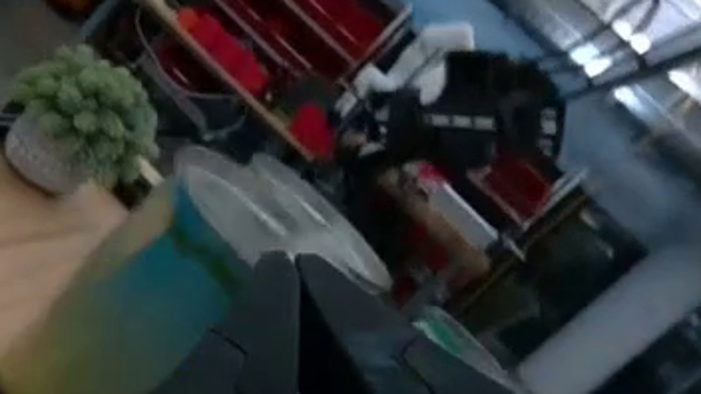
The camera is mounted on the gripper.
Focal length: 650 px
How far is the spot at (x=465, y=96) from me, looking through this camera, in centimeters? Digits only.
68.0
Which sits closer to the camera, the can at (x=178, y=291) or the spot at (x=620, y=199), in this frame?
can at (x=178, y=291)
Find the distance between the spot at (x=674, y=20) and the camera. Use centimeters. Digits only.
379.0
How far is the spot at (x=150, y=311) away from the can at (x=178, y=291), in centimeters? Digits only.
0.9
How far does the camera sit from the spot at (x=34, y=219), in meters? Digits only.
0.558
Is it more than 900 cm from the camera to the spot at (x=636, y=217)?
No
